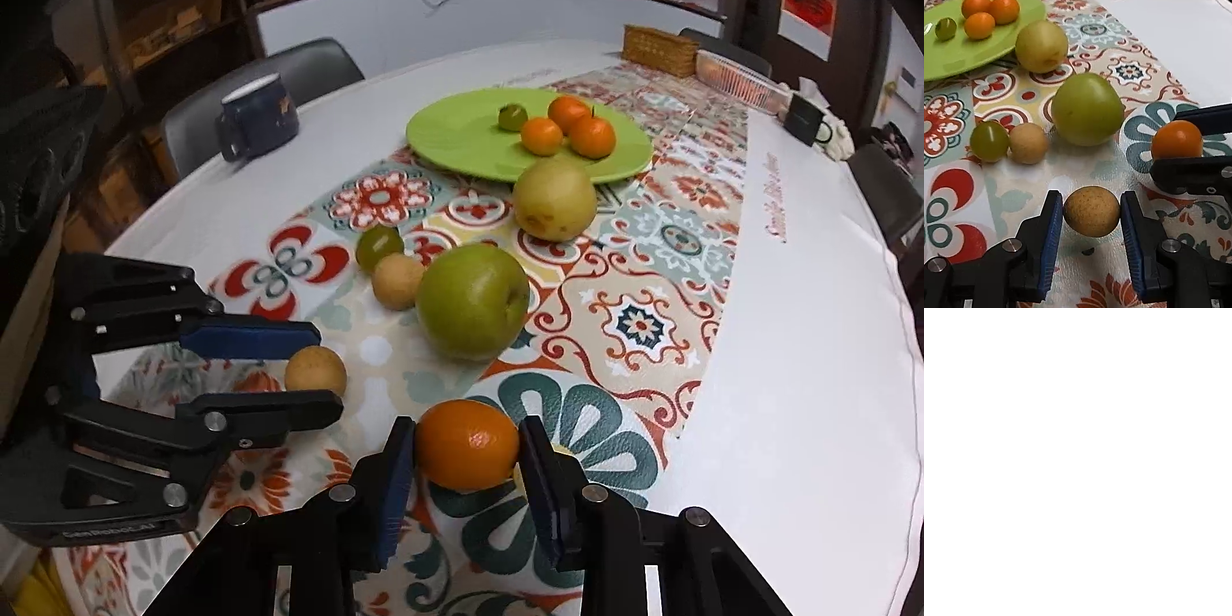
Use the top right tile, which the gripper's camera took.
Checking: how far is the small brown round fruit at (1092, 211) from my camera right now?
Approx. 0.112 m.

Check which of the yellow pear at (1041, 46) and the green plate at (929, 56) is farther from the camera.
The green plate.

How broad is the big green apple at (1086, 109)?
Approx. 0.047 m.

Give me the direct distance from the yellow pear at (1041, 46) to the small green fruit at (945, 28).
Approx. 0.154 m.

What is the depth value of the small green fruit at (945, 28)?
Approx. 0.254 m.

